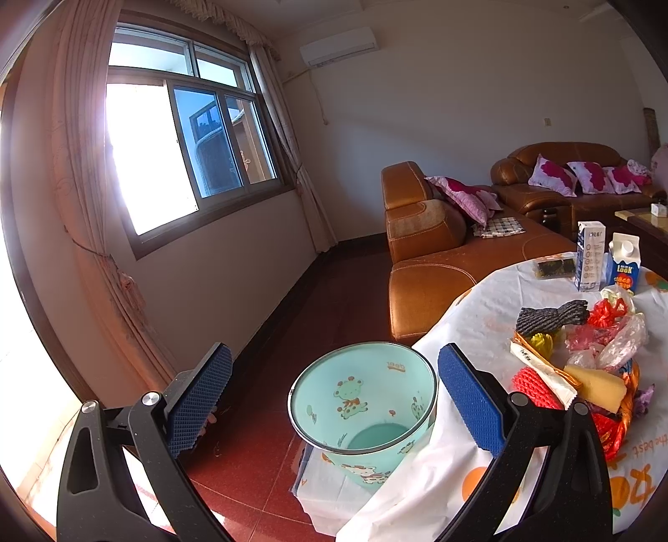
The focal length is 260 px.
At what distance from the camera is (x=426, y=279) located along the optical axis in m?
1.017

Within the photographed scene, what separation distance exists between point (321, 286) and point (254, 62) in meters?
2.371

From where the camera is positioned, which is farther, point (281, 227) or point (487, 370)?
point (281, 227)

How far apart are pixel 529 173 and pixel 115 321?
307.2cm

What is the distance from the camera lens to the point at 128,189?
0.892 meters

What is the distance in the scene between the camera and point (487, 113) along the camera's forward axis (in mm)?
1985

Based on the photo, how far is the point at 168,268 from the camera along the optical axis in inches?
41.00

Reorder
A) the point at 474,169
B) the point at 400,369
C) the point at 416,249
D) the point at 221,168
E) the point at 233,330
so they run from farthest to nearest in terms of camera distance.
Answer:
the point at 474,169
the point at 221,168
the point at 233,330
the point at 416,249
the point at 400,369

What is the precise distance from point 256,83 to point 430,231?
7.453ft

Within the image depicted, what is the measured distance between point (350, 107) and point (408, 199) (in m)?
1.640

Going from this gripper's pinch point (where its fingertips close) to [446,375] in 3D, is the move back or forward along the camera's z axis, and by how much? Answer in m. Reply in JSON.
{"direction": "back", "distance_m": 0.032}

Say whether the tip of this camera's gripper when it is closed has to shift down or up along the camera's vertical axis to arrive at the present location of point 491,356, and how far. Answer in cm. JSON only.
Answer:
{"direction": "down", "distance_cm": 8.1}

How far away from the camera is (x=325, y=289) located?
223.4 cm

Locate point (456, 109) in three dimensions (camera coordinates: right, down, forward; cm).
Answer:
(128.5, -172.8, 207.1)

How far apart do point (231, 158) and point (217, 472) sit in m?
2.004

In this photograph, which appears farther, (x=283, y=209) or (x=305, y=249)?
(x=305, y=249)

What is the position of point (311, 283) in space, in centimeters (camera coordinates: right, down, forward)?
(-21.4, 9.1, 242.3)

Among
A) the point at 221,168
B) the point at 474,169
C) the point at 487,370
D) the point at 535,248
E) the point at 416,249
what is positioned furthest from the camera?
the point at 474,169

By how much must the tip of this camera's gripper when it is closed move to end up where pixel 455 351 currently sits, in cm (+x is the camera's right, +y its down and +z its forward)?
(5.0, -0.3, -3.6)

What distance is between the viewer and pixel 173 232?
3.583 feet

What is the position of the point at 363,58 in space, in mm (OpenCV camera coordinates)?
(317, -2324, 2033)

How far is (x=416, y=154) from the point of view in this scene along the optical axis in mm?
2401

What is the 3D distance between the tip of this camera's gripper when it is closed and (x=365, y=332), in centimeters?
144.3

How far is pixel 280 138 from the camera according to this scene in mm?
2248

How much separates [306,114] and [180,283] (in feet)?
7.511

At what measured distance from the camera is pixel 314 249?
2.715m

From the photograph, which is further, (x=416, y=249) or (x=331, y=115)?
(x=331, y=115)
